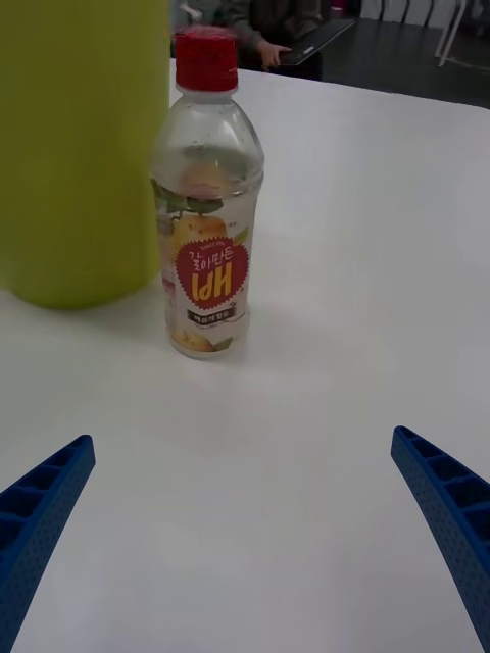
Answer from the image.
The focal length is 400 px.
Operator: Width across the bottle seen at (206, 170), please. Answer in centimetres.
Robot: Around 5.9 centimetres, I'd say.
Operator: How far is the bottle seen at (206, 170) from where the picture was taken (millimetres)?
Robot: Close to 209 millimetres.
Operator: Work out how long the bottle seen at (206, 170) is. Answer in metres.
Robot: Maybe 0.206 metres.
